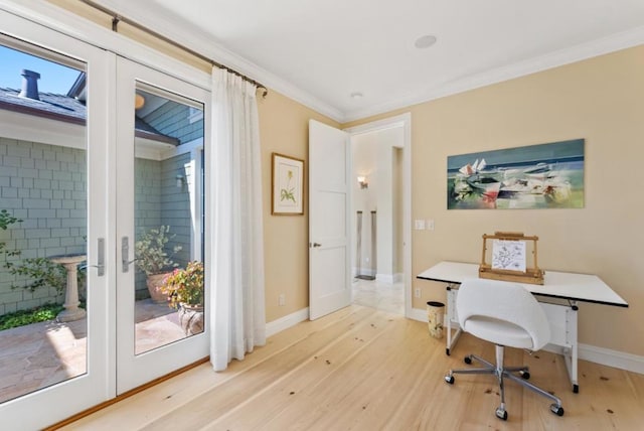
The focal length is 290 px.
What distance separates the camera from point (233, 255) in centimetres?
245

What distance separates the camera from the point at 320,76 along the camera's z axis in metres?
2.98

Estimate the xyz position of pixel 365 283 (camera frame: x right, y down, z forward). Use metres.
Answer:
(0.80, 1.24, 5.23)

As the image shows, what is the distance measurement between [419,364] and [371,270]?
3.34m

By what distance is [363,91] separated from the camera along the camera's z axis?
3312mm

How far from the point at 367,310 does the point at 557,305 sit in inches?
82.3

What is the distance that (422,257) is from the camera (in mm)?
3330

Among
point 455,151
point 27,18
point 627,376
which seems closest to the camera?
point 27,18

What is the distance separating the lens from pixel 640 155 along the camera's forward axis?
227 cm

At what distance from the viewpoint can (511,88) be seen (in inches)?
110

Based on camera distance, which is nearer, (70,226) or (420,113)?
(70,226)

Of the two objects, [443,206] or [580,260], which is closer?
[580,260]

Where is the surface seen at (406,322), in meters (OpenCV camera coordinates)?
(0.98, 1.25, 3.31)

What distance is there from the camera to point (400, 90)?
3293 millimetres

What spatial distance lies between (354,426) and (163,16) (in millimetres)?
3023

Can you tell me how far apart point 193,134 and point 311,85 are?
145 centimetres

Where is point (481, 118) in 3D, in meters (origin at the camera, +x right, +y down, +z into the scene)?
(1.66, -1.01, 2.97)

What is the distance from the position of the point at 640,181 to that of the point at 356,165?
4.27m

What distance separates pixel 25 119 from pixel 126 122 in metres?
0.49

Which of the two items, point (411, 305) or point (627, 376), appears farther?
point (411, 305)

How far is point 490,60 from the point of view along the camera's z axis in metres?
2.68

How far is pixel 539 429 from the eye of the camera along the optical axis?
1658mm

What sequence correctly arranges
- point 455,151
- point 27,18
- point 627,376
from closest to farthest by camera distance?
point 27,18
point 627,376
point 455,151
